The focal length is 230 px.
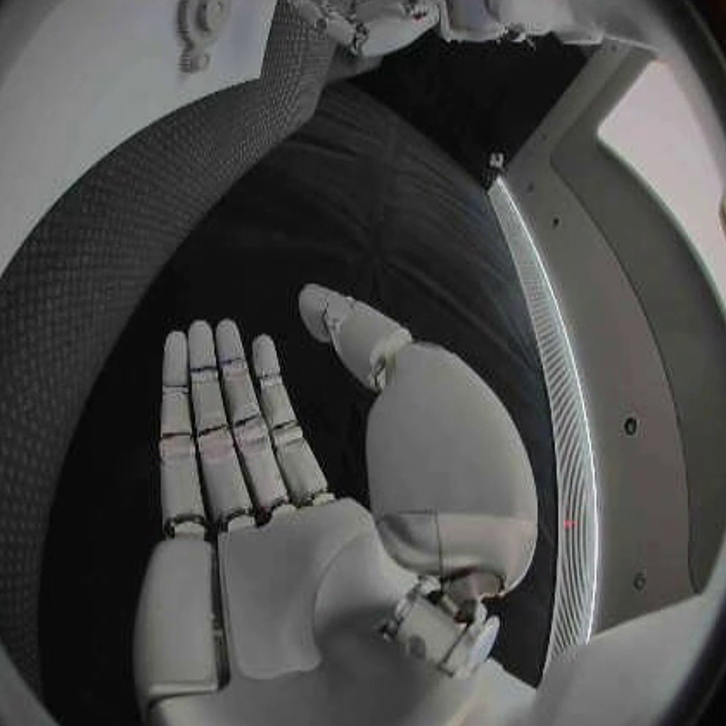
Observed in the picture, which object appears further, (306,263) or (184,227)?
(306,263)

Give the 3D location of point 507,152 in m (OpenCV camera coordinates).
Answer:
(1.979, -2.206, 2.328)

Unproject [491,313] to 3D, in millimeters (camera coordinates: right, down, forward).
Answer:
(815, -247, 1350)

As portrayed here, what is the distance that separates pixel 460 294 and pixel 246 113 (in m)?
1.225

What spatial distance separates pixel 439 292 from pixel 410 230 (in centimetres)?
33.9

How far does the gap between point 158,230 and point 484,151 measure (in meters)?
3.511

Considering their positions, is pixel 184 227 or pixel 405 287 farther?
pixel 405 287

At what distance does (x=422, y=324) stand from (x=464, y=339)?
0.272 metres

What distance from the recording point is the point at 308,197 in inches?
37.00

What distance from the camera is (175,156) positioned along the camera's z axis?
0.513ft

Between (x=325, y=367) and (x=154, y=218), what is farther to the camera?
(x=325, y=367)

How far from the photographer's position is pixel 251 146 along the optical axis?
0.309m

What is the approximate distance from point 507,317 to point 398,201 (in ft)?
3.136

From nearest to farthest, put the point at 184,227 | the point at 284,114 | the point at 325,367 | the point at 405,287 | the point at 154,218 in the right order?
the point at 154,218 < the point at 184,227 < the point at 284,114 < the point at 325,367 < the point at 405,287

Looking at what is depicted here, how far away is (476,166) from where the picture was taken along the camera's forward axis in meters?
2.447

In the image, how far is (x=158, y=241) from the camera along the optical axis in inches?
7.36

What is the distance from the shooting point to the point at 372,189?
121.1 cm

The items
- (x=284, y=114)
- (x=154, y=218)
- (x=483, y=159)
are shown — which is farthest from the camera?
(x=483, y=159)

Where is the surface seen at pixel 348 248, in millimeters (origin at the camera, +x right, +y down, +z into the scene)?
(-56, -387, 937)

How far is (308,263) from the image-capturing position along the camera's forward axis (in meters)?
0.807

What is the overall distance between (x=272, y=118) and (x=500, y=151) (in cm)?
338.7

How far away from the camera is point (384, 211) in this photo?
117.3 cm

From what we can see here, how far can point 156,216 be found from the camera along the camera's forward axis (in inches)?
6.63
